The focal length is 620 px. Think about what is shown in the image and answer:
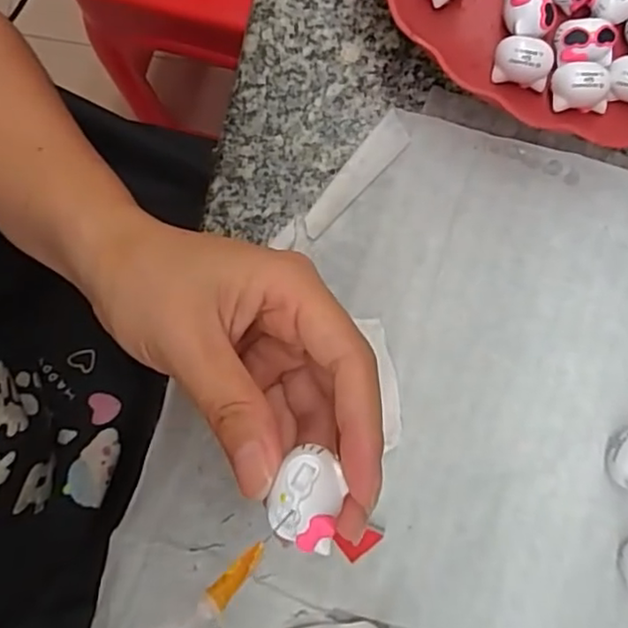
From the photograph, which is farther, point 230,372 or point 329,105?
point 329,105

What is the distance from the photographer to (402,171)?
0.28 m

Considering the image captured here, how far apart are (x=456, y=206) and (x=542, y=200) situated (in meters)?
0.04

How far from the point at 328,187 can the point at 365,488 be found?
0.15 m

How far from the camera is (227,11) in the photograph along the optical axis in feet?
1.82

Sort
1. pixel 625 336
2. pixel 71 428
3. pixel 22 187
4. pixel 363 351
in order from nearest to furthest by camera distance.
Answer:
1. pixel 363 351
2. pixel 22 187
3. pixel 625 336
4. pixel 71 428

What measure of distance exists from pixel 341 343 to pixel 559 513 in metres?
0.14

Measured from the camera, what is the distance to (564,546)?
270mm

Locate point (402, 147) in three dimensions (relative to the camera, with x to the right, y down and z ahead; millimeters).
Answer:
(41, -78, 275)

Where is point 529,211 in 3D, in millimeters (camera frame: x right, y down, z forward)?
(99, -47, 272)

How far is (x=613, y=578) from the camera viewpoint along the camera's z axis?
269mm

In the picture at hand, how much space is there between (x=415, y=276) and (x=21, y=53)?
0.707ft

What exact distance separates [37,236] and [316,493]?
150 mm

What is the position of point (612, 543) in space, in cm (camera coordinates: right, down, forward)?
(12.4, 9.2, 26.9)

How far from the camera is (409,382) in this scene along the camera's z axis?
0.901 feet

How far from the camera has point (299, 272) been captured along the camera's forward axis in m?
0.20

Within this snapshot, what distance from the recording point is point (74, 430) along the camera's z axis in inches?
13.76

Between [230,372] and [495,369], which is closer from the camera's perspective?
[230,372]

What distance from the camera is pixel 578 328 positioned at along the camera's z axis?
270 millimetres

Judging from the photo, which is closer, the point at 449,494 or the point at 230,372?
the point at 230,372

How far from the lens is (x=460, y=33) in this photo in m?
0.28

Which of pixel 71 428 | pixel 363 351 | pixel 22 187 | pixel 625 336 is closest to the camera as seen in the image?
pixel 363 351

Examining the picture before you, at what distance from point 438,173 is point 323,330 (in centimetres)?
11.9
